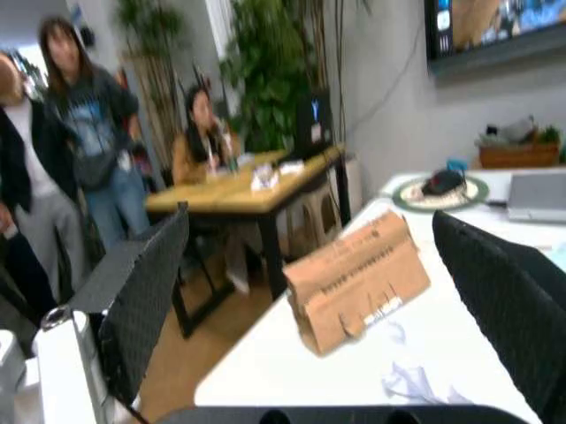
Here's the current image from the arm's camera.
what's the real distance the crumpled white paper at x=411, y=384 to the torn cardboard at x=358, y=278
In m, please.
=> 0.14 m
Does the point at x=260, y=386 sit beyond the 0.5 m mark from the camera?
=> Nope
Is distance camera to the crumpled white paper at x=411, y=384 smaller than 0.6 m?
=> Yep
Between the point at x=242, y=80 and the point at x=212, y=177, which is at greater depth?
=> The point at x=242, y=80
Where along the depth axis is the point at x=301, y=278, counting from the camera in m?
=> 0.42 m
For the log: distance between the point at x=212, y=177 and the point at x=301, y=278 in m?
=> 1.56 m
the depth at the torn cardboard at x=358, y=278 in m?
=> 0.43 m
